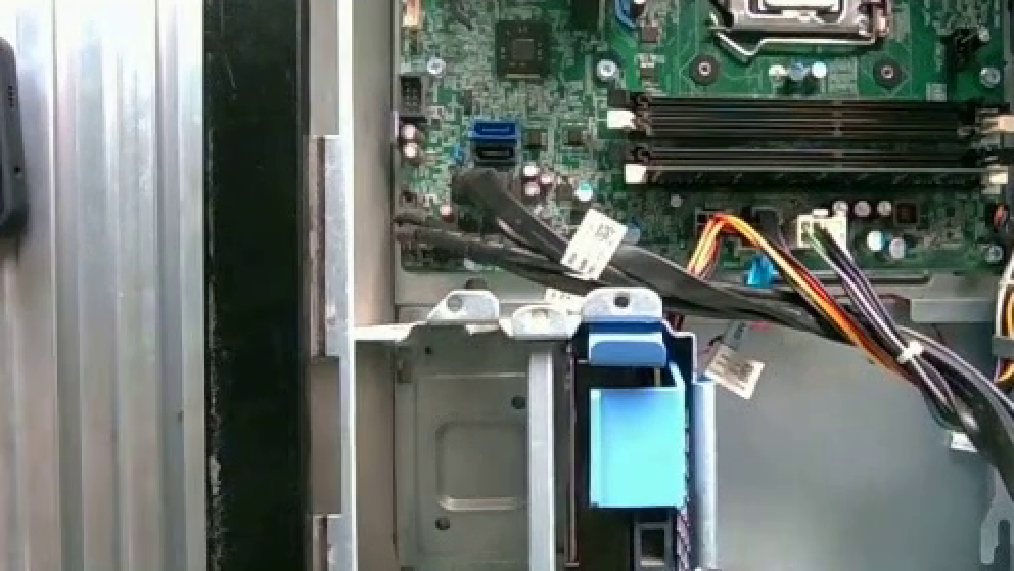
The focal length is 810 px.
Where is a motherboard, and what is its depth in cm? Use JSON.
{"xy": [681, 13], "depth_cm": 32.0}
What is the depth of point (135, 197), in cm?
31.9
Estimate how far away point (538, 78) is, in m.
0.32
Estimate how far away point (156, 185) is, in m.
0.32
